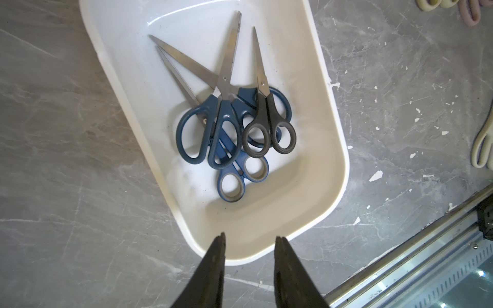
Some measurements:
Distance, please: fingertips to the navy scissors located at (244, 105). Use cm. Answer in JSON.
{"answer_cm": 13.7}

